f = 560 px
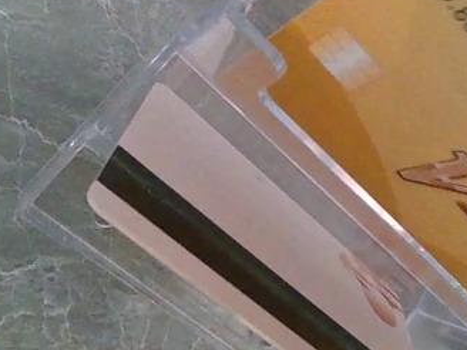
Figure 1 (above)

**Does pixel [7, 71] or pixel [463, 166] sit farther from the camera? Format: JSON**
{"result": "pixel [7, 71]"}

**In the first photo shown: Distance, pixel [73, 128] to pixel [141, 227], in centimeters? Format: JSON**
{"result_cm": 7.2}

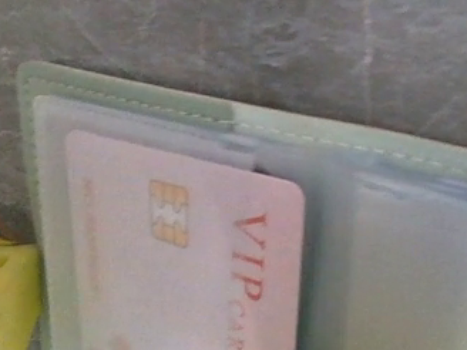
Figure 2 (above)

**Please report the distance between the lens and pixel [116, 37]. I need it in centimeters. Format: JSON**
{"result_cm": 11.4}

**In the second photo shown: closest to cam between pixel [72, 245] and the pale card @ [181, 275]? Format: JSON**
{"result": "pale card @ [181, 275]"}

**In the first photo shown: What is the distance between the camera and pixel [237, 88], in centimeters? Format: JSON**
{"result_cm": 10.5}

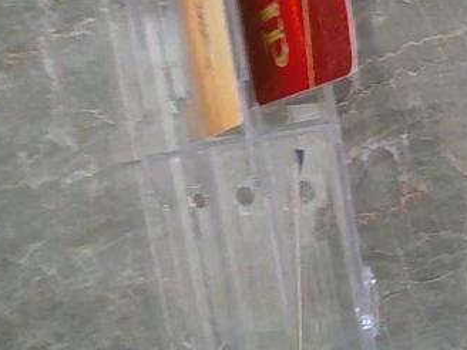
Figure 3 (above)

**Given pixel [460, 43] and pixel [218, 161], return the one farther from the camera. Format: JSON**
{"result": "pixel [218, 161]"}

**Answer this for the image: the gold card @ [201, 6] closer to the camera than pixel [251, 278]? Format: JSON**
{"result": true}

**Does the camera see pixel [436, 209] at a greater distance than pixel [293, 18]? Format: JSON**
{"result": true}

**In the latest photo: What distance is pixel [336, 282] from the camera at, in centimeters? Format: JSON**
{"result_cm": 22.8}

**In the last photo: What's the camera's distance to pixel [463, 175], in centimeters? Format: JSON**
{"result_cm": 21.0}

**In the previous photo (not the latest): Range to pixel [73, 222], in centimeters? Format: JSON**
{"result_cm": 13.0}

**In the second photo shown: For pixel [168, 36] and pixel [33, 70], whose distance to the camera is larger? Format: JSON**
{"result": "pixel [33, 70]"}

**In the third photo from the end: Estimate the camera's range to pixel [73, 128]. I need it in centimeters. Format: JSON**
{"result_cm": 14.8}

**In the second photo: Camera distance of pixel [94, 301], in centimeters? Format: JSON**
{"result_cm": 13.1}

